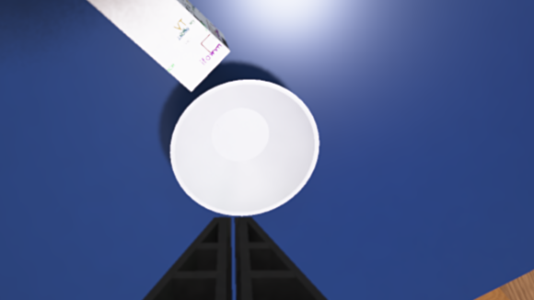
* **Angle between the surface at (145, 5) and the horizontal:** 0 degrees
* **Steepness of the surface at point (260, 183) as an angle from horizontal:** 45 degrees
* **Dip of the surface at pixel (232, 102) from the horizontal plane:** 43 degrees
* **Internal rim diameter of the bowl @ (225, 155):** 8.7cm
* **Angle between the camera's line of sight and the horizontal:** 63 degrees
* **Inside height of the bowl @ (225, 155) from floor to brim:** 2.6cm
